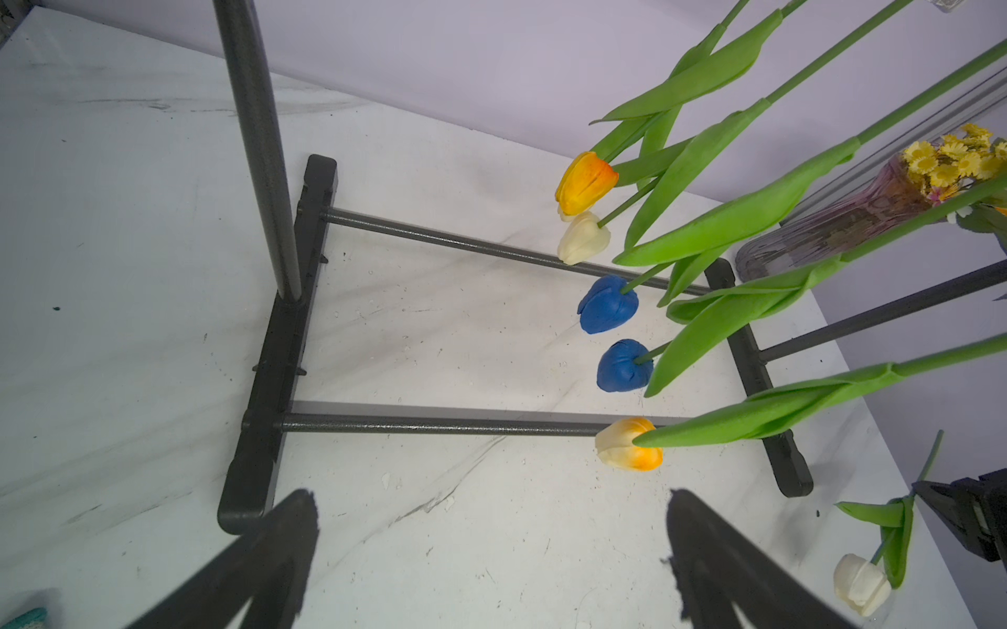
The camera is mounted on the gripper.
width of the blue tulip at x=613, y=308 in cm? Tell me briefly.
Something like 3.7 cm.
